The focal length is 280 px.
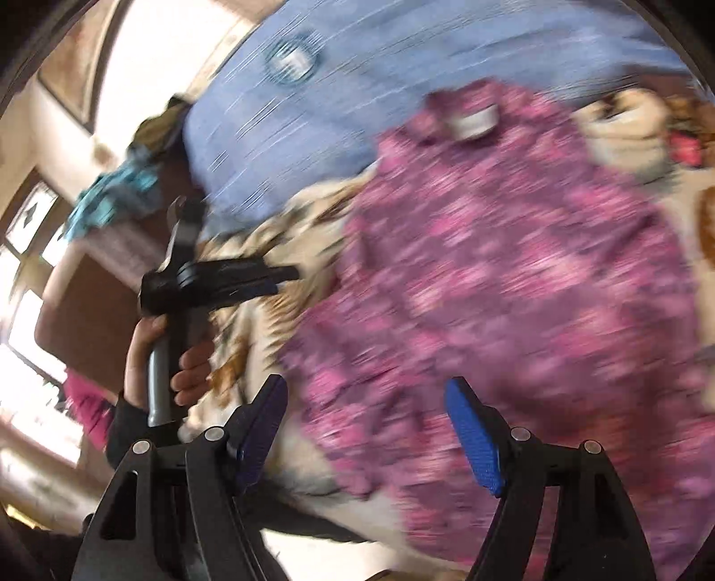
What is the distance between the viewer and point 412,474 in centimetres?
16.5

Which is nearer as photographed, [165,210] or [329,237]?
[329,237]

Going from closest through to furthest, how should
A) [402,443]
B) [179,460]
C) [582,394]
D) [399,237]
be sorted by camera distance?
[179,460] < [582,394] < [402,443] < [399,237]

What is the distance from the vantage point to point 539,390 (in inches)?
5.50

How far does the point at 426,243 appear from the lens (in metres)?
0.25

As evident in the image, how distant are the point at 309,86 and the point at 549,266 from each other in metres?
0.49

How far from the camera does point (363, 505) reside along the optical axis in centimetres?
20.8

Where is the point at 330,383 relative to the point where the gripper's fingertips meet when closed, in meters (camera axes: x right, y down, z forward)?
(-0.030, 0.033, 0.110)

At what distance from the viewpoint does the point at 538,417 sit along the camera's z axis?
135 mm

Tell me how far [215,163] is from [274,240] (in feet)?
1.16

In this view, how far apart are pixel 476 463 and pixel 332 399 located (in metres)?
0.17

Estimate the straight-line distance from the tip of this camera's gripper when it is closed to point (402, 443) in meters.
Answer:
0.08

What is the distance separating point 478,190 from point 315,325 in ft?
0.74

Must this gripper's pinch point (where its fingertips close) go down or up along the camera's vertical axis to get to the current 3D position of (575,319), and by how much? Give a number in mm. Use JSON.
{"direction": "up", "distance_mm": 28}

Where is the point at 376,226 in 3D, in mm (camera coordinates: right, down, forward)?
(15, -90, 306)

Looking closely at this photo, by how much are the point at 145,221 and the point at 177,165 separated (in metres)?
0.22

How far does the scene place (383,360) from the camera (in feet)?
0.73

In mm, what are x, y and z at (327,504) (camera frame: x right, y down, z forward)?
(-37, 207, 230)

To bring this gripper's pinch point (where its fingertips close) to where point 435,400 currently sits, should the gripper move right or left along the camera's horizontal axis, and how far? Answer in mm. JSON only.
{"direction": "right", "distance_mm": 50}

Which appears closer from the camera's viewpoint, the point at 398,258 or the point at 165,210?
the point at 398,258

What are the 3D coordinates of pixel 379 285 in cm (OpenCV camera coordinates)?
(1.6, -2.0, 26.4)

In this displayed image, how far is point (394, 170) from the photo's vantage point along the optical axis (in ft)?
1.16

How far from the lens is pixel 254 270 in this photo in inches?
9.49

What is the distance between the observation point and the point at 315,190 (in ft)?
1.69

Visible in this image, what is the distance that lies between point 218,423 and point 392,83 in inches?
23.55

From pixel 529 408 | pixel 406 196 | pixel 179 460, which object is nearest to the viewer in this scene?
pixel 179 460

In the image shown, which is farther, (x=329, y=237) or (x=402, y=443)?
(x=329, y=237)
